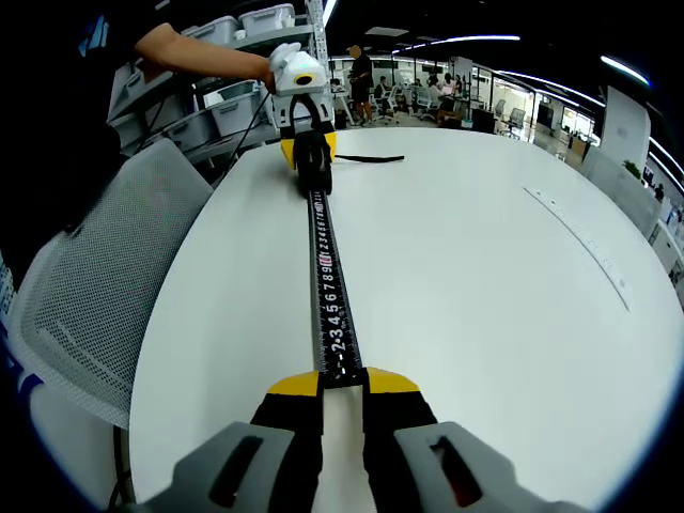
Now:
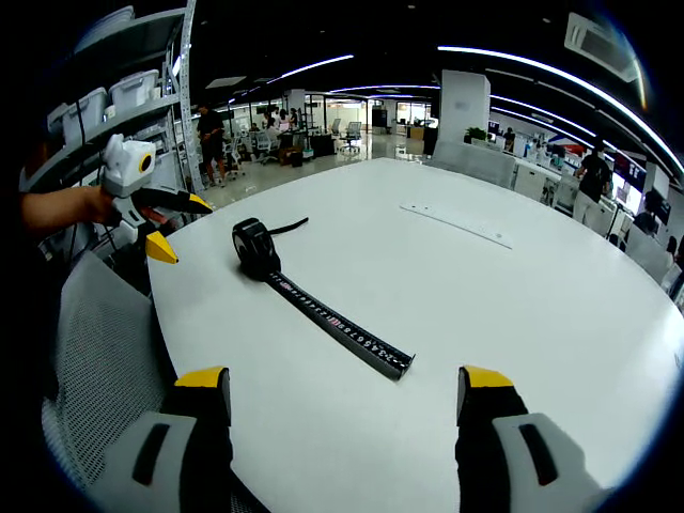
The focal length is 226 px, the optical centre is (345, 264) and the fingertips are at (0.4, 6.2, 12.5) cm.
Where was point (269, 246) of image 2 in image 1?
[321, 160]
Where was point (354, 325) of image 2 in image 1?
[341, 277]
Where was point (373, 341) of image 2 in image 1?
[342, 310]
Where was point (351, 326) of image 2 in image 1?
[336, 276]
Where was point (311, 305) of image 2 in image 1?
[322, 233]
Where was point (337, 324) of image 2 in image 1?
[325, 265]
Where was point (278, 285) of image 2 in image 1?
[311, 204]
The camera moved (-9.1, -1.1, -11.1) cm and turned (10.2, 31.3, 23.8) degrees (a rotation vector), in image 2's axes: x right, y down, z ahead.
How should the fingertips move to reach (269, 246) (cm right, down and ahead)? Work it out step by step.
Match in image 1: (321, 160)
Lens distortion: small
Without the rotation = (321, 160) rotated by (-10.2, -31.3, -23.8) degrees = (137, 234)
Shift in x = 137 - 269 = -132 px
Pixels from centre = 137 - 345 = -208 px
Depth = (focal length * move right - pixels from centre * move ahead) / shift = (226 * (-9.1) - (-208) * (-11.1)) / (-132) = (-2056.6 - 2308.8) / (-132) = -4365.4 / (-132) = 33.1 cm
Right of the camera ~ -11.6 cm
Down from the camera ~ -2.8 cm
From the fingertips = (right, down, depth) - fingertips = (-11.6, -2.8, 33.1) - (0.4, 6.2, 12.5) = (-12.0, -9.0, 20.6) cm
If I closed now, would that point be between the fingertips? no
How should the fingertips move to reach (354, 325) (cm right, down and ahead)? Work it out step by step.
Match in image 1: (341, 277)
Lens distortion: small
Without the rotation = (341, 277) rotated by (-10.2, -31.3, -23.8) degrees = (221, 354)
Shift in x = 221 - 354 = -133 px
Pixels from centre = 221 - 345 = -124 px
Depth = (focal length * move right - pixels from centre * move ahead) / shift = (226 * (-9.1) - (-124) * (-11.1)) / (-133) = (-2056.6 - 1376.4) / (-133) = -3433 / (-133) = 25.8 cm
Right of the camera ~ 1.0 cm
Down from the camera ~ 7.2 cm
From the fingertips = (right, down, depth) - fingertips = (1.0, 7.2, 25.8) - (0.4, 6.2, 12.5) = (0.6, 1.0, 13.3) cm
If I closed now, would that point be between the fingertips? no
